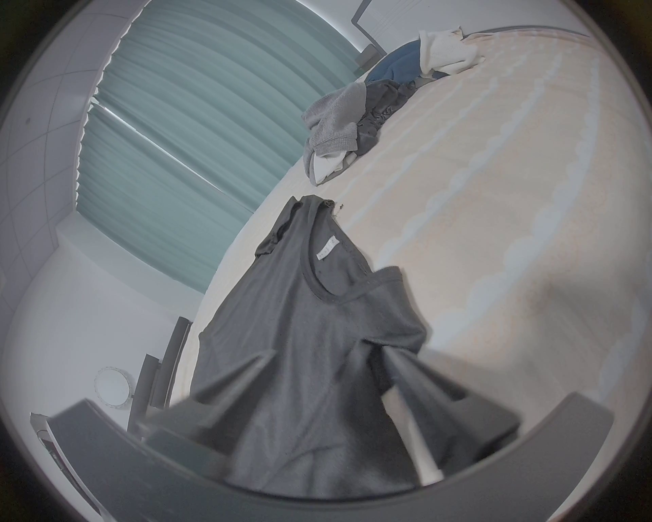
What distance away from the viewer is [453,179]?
120 millimetres

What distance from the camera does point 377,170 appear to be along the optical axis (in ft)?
0.73

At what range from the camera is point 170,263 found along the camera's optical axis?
189.0 centimetres

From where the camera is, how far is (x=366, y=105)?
0.30m

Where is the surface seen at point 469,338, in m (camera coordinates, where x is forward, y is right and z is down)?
(0.068, 0.071, 0.039)

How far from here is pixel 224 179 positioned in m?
1.42

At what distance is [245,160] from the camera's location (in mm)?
1348

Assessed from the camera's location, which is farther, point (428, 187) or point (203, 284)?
point (203, 284)

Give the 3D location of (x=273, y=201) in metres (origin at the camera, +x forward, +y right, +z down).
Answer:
(0.806, -0.251, -0.286)

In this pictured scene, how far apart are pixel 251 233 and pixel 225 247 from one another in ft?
4.60

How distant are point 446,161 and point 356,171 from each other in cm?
15.9

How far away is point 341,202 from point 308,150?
241 millimetres

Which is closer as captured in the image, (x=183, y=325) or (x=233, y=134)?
(x=233, y=134)

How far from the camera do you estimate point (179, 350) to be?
5.238 ft

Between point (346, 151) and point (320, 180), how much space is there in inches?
3.38

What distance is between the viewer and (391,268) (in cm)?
12.1

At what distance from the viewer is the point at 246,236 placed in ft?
2.85

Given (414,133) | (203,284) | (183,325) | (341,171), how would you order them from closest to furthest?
(414,133)
(341,171)
(183,325)
(203,284)

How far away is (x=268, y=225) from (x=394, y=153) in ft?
1.46

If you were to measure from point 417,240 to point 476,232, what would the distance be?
0.04 meters

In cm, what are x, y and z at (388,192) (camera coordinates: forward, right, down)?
(17.8, 6.9, -7.4)

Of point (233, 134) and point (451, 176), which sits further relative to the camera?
point (233, 134)

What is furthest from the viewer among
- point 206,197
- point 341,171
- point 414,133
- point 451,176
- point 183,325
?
point 183,325
